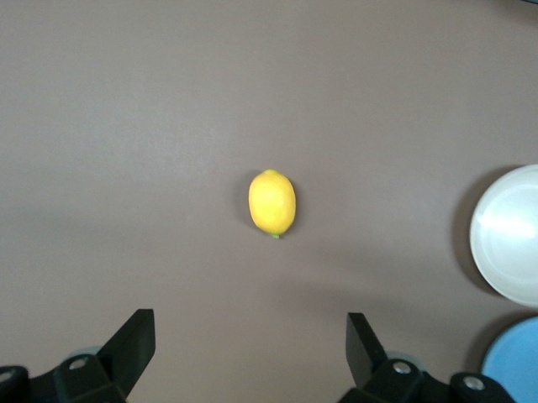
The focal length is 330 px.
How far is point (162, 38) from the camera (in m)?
0.47
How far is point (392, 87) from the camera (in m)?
0.47
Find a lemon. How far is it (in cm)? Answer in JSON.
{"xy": [273, 202], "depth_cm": 41.2}
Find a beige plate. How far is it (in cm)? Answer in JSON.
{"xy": [508, 236], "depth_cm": 46.6}
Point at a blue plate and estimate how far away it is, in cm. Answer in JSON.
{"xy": [517, 362], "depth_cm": 47.4}
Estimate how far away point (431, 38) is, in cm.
46.5
